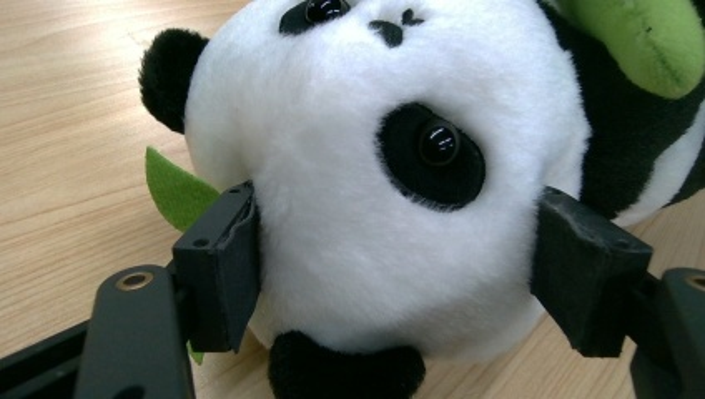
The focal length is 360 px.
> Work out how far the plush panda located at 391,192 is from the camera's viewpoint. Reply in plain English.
The plush panda located at 391,192 is at a depth of 86 millimetres.
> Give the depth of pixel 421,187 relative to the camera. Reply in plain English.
Pixel 421,187 appears at a camera distance of 87 millimetres.
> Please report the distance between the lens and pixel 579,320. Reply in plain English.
In camera coordinates, pixel 579,320 has a depth of 66 millimetres.
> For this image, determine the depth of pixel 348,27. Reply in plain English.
The camera is separated from pixel 348,27 by 88 millimetres.
